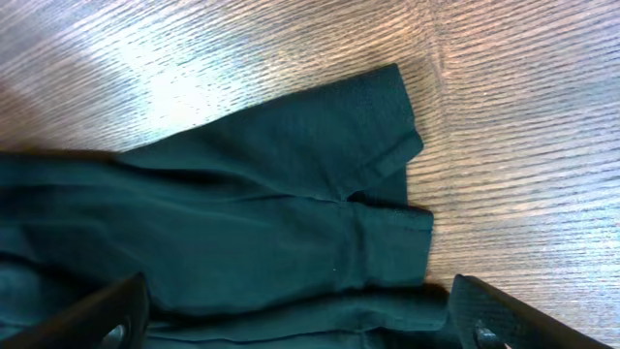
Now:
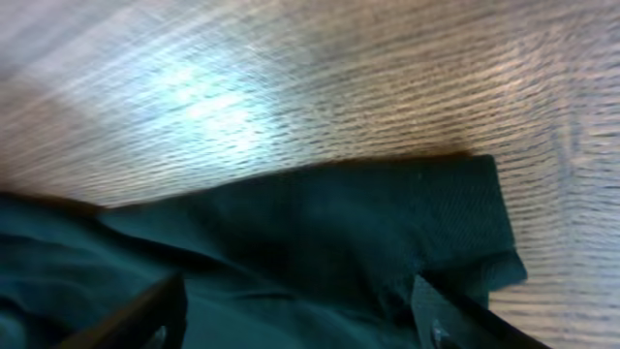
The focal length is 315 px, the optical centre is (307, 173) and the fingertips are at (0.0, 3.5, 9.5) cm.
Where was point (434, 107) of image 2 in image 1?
[362, 46]
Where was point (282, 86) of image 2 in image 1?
[263, 40]
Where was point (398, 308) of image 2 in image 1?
[350, 192]
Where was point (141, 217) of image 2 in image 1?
[158, 150]
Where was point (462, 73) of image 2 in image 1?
[377, 23]
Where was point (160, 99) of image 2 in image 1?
[169, 56]
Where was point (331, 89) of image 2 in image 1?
[297, 39]
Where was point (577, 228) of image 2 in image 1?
[450, 117]
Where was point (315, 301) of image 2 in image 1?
[293, 195]
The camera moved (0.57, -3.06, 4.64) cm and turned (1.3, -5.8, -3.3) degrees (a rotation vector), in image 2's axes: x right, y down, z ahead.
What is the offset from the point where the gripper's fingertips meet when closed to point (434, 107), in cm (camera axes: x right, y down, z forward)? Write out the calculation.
In image 1: (362, 46)
Lens distortion: small
Corrected for the turn = (362, 46) rotated by (-1.3, 5.8, 3.3) degrees = (402, 56)
Parallax in y = 56 − 107 = -51 px
Pixels from centre = 56 − 173 = -117 px
Depth = (focal length × move down − pixels from centre × move ahead) ÷ parallax = (315 × (-3.06) − (-117) × 4.64) ÷ (-51) = (-963.9 − (-542.88)) ÷ (-51) = -421.02 ÷ (-51) = 8.3 cm
Right of the camera = (x − centre x) × depth ÷ focal length = (434 − 307) × 8.3 ÷ 315 = 3.3 cm
Down from the camera = (y − centre y) × depth ÷ focal length = (107 − 173) × 8.3 ÷ 315 = -1.7 cm
Offset = (right, down, depth) − fingertips = (3.3, -1.7, 8.3) − (0.0, 3.5, 9.5) = (3.3, -5.2, -1.2) cm
Would the fingertips close on that exact spot? no
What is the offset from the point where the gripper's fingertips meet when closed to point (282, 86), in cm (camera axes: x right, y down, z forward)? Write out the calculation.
In image 1: (263, 40)
Lens distortion: small
Corrected for the turn = (263, 40) rotated by (-1.3, 5.8, 3.3) degrees = (303, 48)
Parallax in y = 48 − 86 = -38 px
Pixels from centre = 48 − 173 = -125 px
Depth = (focal length × move down − pixels from centre × move ahead) ÷ parallax = (315 × (-3.06) − (-125) × 4.64) ÷ (-38) = (-963.9 − (-580)) ÷ (-38) = -383.9 ÷ (-38) = 10.1 cm
Right of the camera = (x − centre x) × depth ÷ focal length = (282 − 307) × 10.1 ÷ 315 = -0.8 cm
Down from the camera = (y − centre y) × depth ÷ focal length = (86 − 173) × 10.1 ÷ 315 = -2.8 cm
Offset = (right, down, depth) − fingertips = (-0.8, -2.8, 10.1) − (0.0, 3.5, 9.5) = (-0.8, -6.3, 0.6) cm
Would the fingertips close on that exact spot? no
